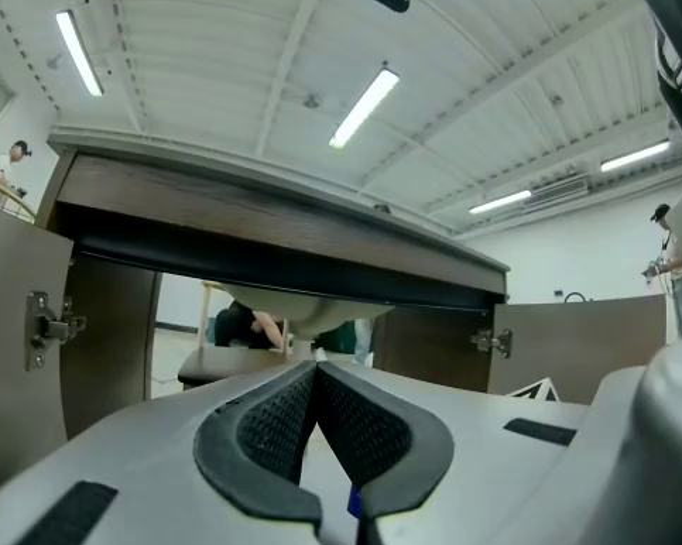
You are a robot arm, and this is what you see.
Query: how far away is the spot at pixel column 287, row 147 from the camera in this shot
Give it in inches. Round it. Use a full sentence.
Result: In this image, the depth of the spot at pixel column 287, row 147 is roughly 110 in.
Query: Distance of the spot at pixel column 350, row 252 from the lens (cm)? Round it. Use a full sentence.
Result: The estimated depth of the spot at pixel column 350, row 252 from the camera is 22 cm.
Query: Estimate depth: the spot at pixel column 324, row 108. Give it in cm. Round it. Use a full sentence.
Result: The spot at pixel column 324, row 108 is at a depth of 209 cm.
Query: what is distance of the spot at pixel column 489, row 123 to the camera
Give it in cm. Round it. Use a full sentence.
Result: The range from the camera to the spot at pixel column 489, row 123 is 202 cm.
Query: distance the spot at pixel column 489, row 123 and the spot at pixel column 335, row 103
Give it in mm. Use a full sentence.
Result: The distance from the spot at pixel column 489, row 123 to the spot at pixel column 335, row 103 is 1866 mm.
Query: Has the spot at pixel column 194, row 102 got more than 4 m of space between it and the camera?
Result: no
